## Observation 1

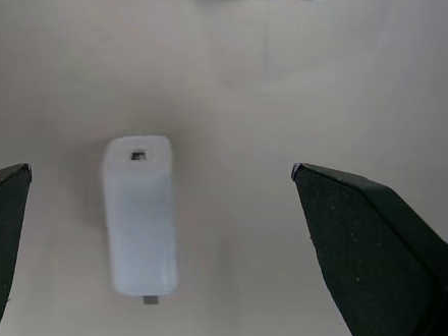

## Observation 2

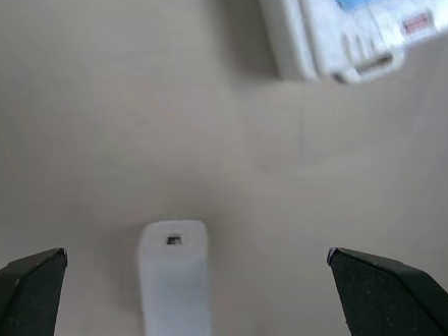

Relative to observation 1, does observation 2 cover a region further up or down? up
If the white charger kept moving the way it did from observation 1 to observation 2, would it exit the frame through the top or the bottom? the bottom
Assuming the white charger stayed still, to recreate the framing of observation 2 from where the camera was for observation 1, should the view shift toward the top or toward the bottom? toward the top
